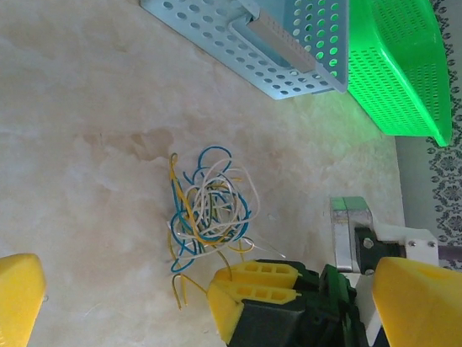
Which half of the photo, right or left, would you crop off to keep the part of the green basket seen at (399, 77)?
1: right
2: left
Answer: 2
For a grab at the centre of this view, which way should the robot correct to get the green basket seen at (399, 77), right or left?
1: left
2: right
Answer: 2
